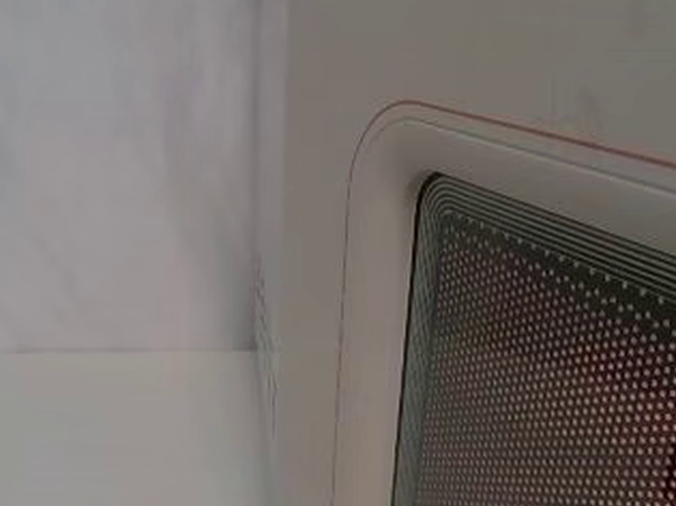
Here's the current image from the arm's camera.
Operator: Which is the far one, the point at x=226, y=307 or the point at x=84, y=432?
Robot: point at x=226, y=307
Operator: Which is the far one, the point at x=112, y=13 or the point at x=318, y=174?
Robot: point at x=112, y=13
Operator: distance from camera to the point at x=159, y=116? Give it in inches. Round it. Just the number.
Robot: 20
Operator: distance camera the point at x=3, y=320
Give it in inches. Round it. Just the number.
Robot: 21
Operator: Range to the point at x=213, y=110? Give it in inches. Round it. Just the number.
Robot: 21
